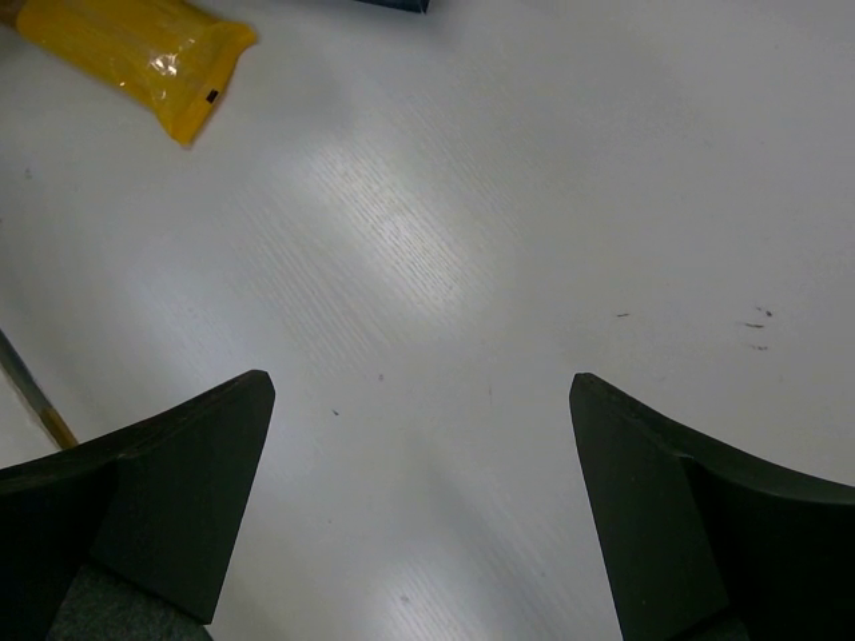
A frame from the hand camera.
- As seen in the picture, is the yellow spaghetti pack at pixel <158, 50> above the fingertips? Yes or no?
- Yes.
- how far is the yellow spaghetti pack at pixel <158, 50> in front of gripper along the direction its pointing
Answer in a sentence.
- Looking down the gripper's axis, the fingertips are behind the yellow spaghetti pack at pixel <158, 50> by 28.2 cm.
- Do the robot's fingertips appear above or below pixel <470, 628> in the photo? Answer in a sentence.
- The robot's fingertips appear above pixel <470, 628> in the photo.
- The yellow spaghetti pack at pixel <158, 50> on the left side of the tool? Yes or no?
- yes
